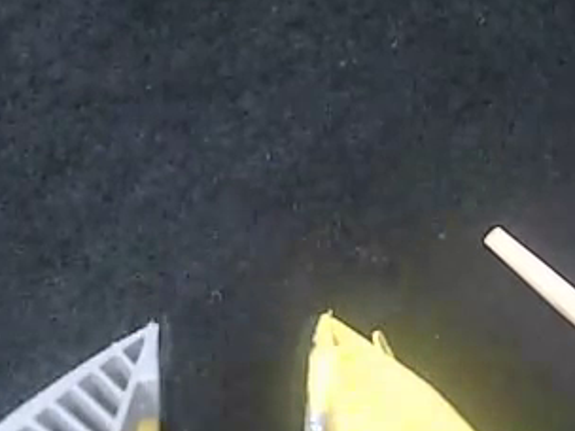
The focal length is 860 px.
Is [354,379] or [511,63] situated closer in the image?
[354,379]

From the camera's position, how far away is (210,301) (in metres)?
0.166

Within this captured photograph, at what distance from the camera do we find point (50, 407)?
112 millimetres

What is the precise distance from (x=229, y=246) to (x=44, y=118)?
0.044m

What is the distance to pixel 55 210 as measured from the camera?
164 mm

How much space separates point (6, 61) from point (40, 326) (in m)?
0.053

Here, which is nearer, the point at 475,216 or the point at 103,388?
the point at 103,388

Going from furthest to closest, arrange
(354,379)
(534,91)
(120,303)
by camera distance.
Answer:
(534,91) > (120,303) > (354,379)

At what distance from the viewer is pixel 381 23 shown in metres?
0.187

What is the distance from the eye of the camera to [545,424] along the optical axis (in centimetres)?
17.2

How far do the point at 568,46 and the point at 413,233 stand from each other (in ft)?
0.190

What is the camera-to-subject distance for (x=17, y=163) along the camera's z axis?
0.165m

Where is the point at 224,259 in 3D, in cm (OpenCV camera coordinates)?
(-1.2, 0.9, 16.8)

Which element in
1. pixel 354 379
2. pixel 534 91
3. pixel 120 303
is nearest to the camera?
pixel 354 379

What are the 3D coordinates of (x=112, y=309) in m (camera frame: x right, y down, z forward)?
(-0.033, 0.018, 0.162)

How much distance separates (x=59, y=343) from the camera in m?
0.158

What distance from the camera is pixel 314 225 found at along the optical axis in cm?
17.3

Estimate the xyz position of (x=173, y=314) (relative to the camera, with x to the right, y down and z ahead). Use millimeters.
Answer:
(-22, 19, 164)

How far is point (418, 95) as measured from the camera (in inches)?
7.26

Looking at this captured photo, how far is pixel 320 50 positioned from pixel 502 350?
0.072 metres

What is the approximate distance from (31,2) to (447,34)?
0.289 ft

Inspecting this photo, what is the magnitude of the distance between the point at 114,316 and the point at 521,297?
0.269ft
